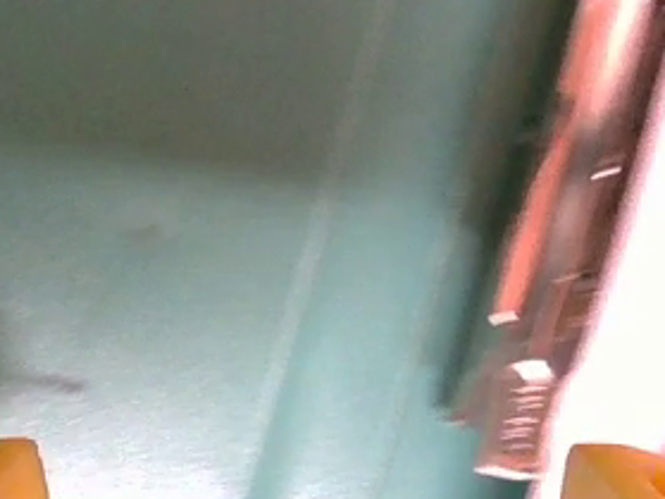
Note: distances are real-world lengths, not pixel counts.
| measured distance the spot at pixel column 1, row 228 to the spot at pixel column 332, row 397 | 5 cm. |
| the spot at pixel column 289, row 430 distance from lens | 12 cm. |
| lens-to-spot at pixel column 260, row 330 distance | 12 cm. |
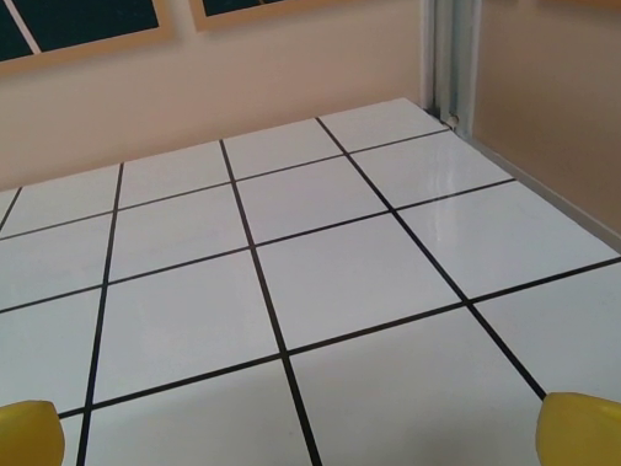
| measured distance the spot at pixel column 145, row 445 to the spot at pixel column 454, row 319 | 16 cm. |
| the spot at pixel column 542, row 277 distance from lens | 27 cm. |
| lens-to-spot at pixel column 62, row 145 distance | 45 cm. |
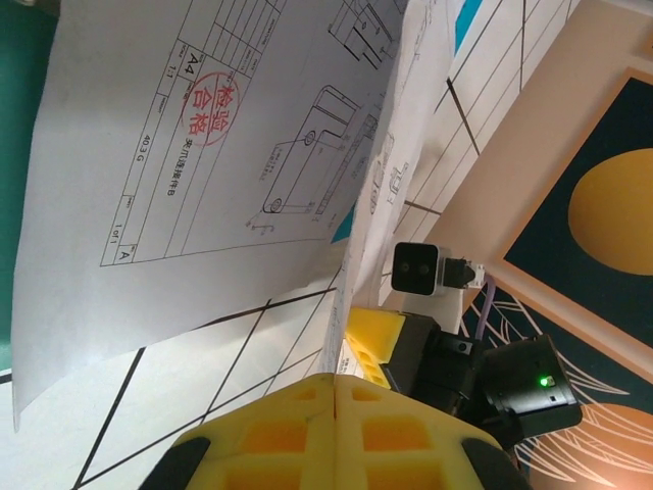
| measured distance the spot at pixel column 320, row 157 to the spot at pixel column 582, row 182 | 54 cm. |
| the spot at pixel column 591, row 23 distance from lens | 58 cm. |
| lens-to-spot at pixel column 141, row 217 distance | 14 cm. |
